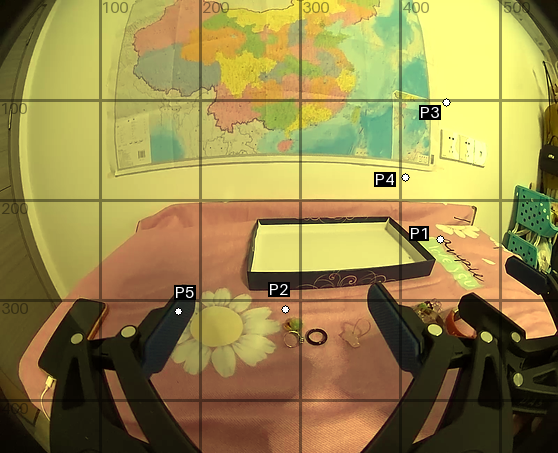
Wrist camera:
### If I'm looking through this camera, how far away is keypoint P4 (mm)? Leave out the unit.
507

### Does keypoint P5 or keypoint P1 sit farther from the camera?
keypoint P1

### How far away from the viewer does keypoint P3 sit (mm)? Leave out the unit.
411

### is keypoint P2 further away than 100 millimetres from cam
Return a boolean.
true

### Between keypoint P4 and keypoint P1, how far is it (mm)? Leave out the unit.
205

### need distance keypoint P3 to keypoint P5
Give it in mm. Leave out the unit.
745

